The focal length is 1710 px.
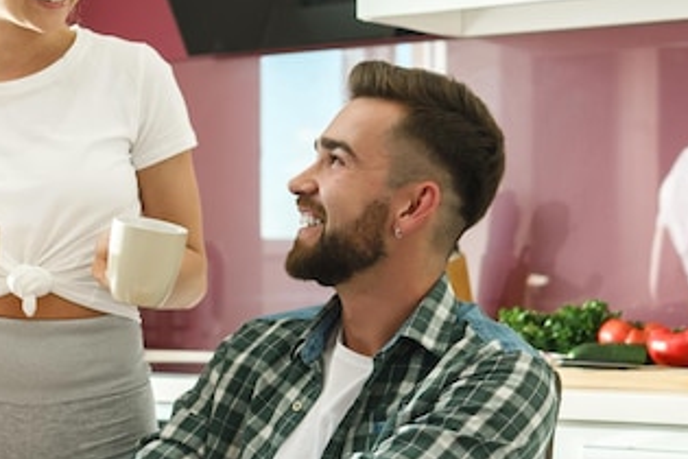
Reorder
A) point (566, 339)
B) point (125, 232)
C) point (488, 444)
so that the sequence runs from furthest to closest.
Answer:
point (566, 339) > point (125, 232) > point (488, 444)

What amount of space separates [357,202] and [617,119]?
5.77ft

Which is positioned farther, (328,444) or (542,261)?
(542,261)

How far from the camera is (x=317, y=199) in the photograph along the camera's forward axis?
1855 millimetres

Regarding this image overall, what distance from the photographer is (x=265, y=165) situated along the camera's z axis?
4.02 metres

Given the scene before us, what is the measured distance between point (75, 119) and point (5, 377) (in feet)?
1.10

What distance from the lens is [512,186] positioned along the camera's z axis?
11.9ft

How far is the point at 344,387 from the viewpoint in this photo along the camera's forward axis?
1.83 meters

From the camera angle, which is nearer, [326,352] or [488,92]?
[326,352]

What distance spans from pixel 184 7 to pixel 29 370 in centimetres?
199

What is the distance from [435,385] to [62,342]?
59cm

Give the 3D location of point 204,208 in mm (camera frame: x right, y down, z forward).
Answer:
(-336, -50, 4112)

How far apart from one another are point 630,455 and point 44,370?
1065mm

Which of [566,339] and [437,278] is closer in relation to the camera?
[437,278]

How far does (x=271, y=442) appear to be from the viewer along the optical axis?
1807mm

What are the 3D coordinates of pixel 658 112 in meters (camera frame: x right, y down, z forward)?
(0.63, -0.23, 3.46)

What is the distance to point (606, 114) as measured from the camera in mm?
3519

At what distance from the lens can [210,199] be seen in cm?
412

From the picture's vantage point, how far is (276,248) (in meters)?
4.00

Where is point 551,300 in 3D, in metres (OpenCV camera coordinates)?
(0.43, 0.15, 3.57)

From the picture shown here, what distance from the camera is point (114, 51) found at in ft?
7.20

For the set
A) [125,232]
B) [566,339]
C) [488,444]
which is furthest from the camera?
[566,339]

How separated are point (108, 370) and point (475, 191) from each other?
524 mm
